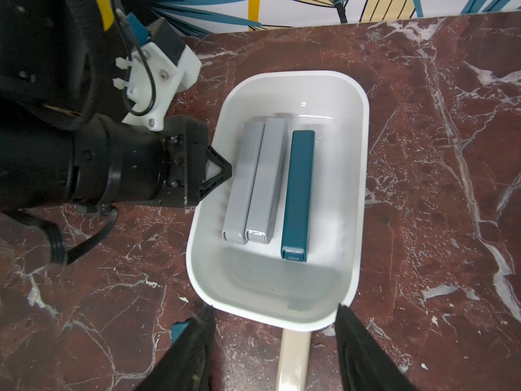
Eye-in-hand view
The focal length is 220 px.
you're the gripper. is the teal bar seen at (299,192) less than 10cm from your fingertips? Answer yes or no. No
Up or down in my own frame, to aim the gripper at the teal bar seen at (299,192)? Down
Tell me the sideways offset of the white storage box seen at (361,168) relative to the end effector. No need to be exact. 8cm to the right
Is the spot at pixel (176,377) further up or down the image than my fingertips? Down
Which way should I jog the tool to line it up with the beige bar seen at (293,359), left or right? Right
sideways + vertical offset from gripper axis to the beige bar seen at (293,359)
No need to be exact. 2cm to the right and 13cm down
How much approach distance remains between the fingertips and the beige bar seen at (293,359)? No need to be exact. 6cm
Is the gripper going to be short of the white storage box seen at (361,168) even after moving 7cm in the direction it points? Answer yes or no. Yes
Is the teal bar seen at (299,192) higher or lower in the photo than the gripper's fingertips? Higher
